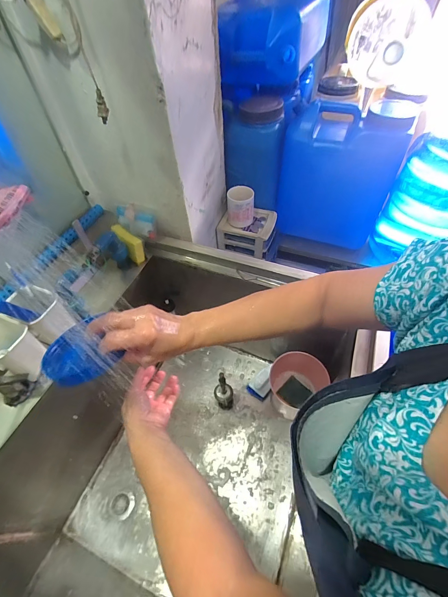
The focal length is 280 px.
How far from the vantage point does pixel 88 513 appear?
0.724 metres

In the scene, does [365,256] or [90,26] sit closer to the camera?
[90,26]

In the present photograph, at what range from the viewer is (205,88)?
579 mm

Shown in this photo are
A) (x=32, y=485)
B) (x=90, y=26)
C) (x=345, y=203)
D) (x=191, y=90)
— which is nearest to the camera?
(x=90, y=26)

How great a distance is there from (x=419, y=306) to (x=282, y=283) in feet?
1.254

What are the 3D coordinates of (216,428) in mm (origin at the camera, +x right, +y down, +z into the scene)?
(-23, 378, 837)

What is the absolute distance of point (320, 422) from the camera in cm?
30.3

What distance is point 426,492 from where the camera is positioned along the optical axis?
7.22 inches

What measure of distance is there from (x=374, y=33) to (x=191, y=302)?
94.5 centimetres

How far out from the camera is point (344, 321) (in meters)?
0.388

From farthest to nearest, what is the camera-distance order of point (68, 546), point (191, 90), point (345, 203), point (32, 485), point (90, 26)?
point (345, 203) → point (32, 485) → point (68, 546) → point (191, 90) → point (90, 26)

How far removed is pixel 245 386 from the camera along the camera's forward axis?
0.903 m

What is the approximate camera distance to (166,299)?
794mm

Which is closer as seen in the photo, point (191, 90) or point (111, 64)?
point (111, 64)

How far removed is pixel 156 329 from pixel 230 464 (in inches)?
23.44

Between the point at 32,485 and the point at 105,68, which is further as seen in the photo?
the point at 32,485

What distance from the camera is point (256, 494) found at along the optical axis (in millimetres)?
740

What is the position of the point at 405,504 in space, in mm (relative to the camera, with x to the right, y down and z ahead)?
(116, 131, 184)

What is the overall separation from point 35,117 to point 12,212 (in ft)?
1.732

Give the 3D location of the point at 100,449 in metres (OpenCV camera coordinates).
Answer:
(-0.358, 0.436, 0.832)

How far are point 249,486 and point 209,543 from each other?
53.3 centimetres

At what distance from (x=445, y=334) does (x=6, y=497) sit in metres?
1.009

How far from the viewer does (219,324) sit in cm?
40.3
